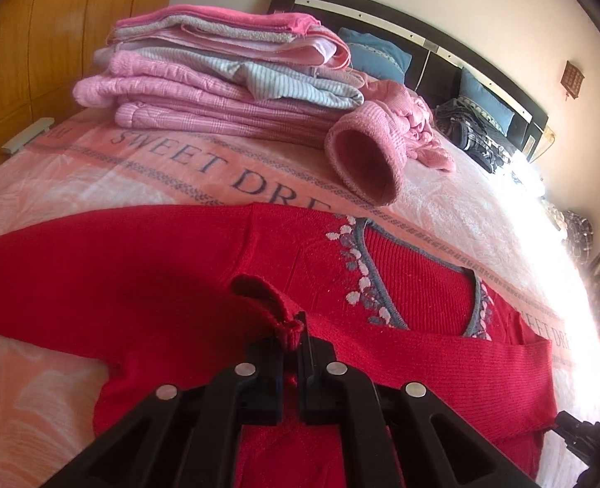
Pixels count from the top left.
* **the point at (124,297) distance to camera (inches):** 5.5
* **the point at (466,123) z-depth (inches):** 34.4
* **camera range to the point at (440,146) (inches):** 23.3
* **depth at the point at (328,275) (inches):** 8.3
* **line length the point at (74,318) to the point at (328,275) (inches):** 7.9
